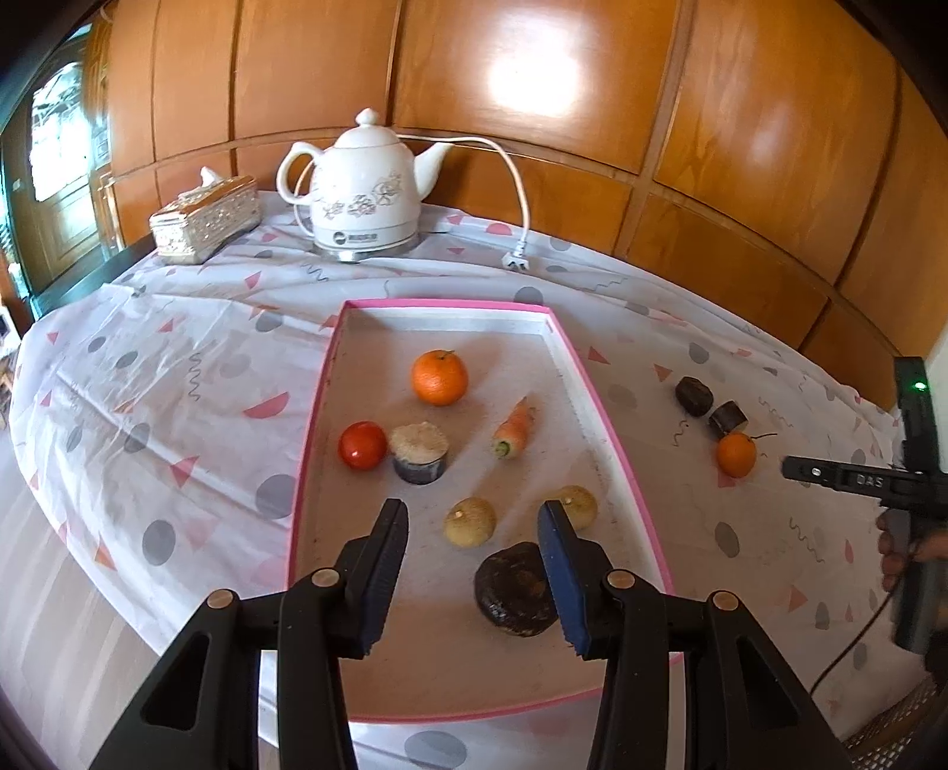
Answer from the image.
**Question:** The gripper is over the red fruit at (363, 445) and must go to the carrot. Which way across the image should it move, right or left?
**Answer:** Right.

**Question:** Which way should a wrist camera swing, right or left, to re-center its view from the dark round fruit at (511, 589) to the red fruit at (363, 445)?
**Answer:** Left.

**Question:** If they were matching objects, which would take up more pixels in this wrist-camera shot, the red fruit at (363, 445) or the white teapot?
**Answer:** The red fruit.

